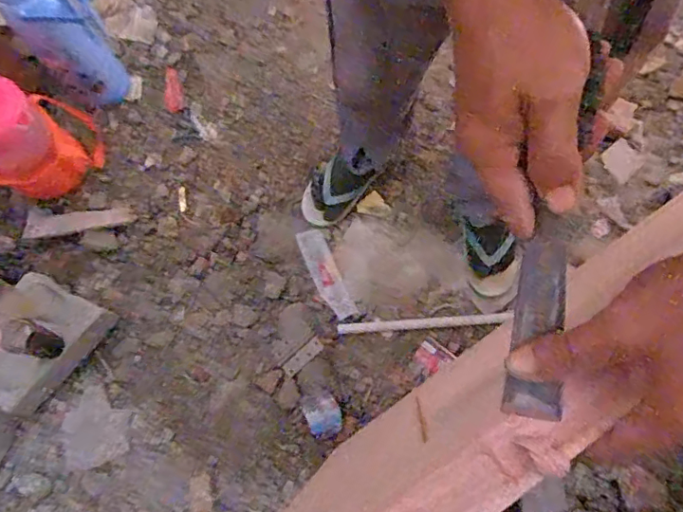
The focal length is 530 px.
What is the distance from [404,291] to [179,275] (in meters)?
0.464

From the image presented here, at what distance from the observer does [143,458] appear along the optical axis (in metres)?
1.002

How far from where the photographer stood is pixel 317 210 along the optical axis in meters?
1.090

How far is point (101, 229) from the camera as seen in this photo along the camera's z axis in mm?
1134

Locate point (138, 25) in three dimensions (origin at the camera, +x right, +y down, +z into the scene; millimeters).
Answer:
(-477, -542, 1257)

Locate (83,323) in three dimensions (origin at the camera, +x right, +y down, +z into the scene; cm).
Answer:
(-49.0, 12.9, 102.0)

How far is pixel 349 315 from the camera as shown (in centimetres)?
106.2

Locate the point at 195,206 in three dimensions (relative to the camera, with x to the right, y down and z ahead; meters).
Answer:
(-0.312, -0.107, 1.147)

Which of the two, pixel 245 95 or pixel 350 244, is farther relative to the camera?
pixel 245 95

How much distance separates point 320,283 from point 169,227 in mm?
350

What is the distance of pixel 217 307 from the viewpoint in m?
1.081

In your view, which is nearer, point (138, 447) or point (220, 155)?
point (138, 447)

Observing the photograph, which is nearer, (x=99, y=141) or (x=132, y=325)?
(x=132, y=325)

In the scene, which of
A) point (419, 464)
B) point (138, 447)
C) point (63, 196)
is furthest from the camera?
point (63, 196)

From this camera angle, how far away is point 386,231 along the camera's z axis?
1.093m

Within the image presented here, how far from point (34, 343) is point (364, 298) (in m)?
0.617

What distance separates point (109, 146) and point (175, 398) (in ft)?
1.845

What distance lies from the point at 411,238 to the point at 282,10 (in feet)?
2.091

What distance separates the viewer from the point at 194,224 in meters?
1.136

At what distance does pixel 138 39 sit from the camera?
49.31 inches

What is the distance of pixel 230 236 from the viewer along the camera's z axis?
1127 mm

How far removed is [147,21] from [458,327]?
3.271ft

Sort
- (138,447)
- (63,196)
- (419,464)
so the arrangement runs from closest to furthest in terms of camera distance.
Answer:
(419,464) → (138,447) → (63,196)
